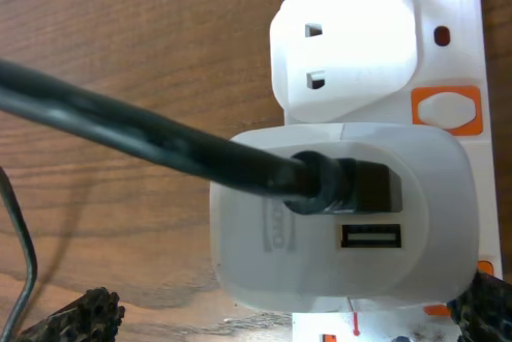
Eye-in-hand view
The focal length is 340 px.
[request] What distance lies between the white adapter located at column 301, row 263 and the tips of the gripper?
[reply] approx. 0.9 in
